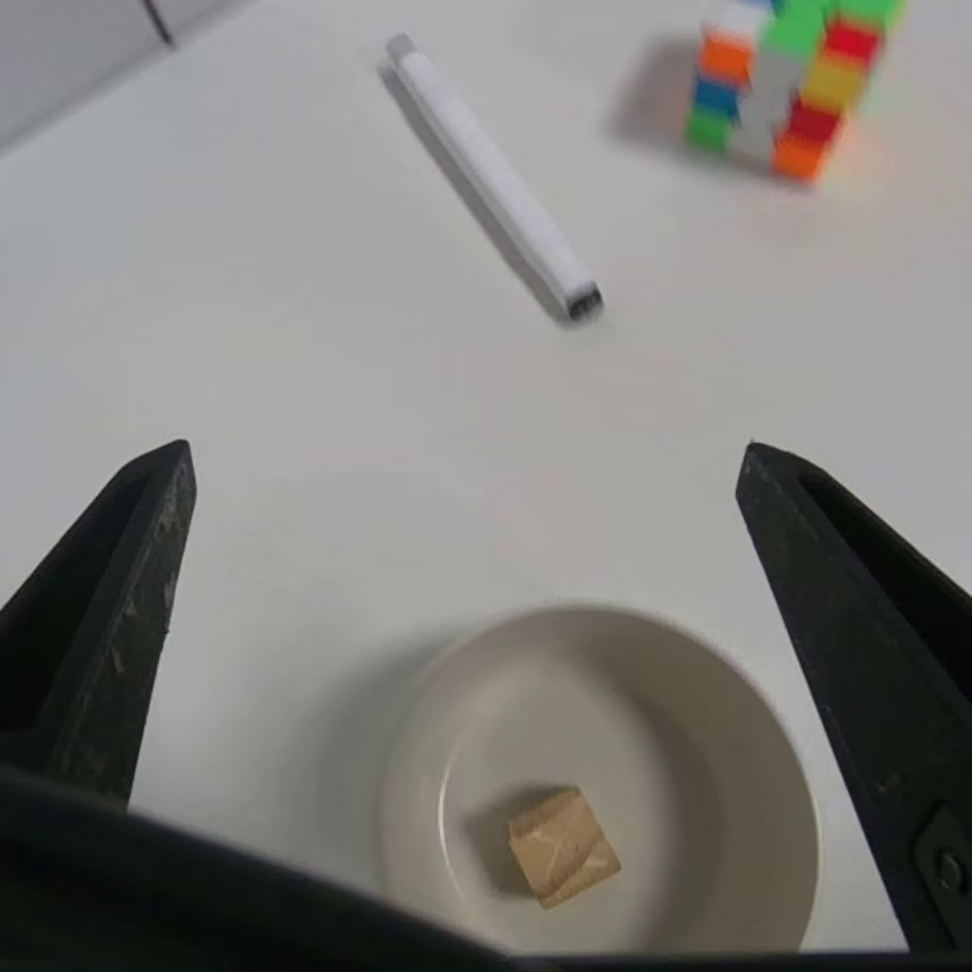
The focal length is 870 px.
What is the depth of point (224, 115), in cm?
40.0
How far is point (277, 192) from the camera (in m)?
0.379
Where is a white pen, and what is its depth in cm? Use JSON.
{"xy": [478, 157], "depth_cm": 35.2}
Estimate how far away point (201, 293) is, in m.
0.367
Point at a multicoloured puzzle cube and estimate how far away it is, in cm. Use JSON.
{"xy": [790, 49], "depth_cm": 28.9}
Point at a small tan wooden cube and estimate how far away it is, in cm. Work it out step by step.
Location: (562, 848)
Endpoints: (521, 868), (598, 826)
Span in the image = √((598 − 521)² + (868 − 826)²) = 88 px
Physical span ≈ 2.4 cm
Depth = focal length × physical span / span in the image = 870 × 2.4 / 88 = 23.7 cm
